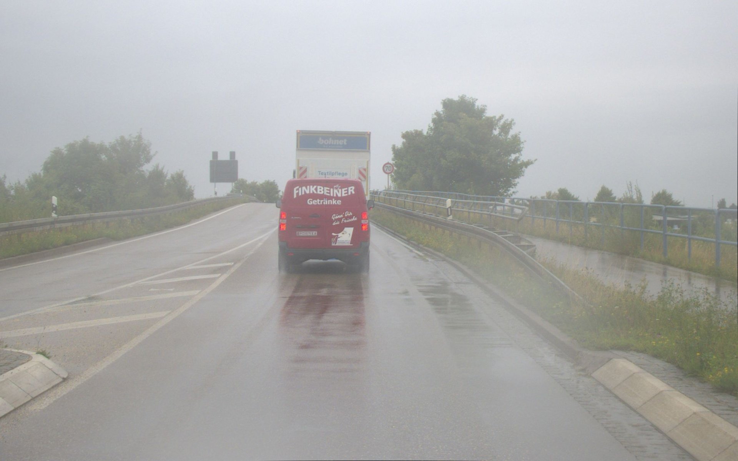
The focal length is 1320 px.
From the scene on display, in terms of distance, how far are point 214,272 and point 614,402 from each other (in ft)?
56.5

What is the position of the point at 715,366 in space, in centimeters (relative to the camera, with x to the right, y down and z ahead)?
(276, 111, 1043)

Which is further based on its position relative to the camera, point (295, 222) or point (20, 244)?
point (20, 244)

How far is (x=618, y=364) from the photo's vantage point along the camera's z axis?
11725 millimetres

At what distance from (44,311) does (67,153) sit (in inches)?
1846

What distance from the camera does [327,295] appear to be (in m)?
25.6

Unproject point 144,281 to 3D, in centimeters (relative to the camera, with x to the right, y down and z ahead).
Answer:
(-413, 102, 2449)

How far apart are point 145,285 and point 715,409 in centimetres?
1577

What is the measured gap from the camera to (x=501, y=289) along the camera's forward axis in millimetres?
22050

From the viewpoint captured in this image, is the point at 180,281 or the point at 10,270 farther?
the point at 10,270

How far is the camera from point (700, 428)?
8636mm

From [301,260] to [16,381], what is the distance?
15.4m

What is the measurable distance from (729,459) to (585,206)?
101ft

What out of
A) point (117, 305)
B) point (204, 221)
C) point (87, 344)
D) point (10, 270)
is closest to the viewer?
point (87, 344)

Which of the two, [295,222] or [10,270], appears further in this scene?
[10,270]

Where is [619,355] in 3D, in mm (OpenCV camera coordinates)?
(2418, 1238, 12616)

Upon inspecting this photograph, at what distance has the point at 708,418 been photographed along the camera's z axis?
28.7 ft

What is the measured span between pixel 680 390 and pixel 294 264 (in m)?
16.1

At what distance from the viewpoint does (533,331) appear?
53.2 ft

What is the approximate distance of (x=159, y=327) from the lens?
1627cm

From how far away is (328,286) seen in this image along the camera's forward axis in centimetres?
2557

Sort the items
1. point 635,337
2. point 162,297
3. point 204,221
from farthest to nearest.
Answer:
1. point 204,221
2. point 162,297
3. point 635,337

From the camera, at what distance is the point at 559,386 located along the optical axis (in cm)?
1130
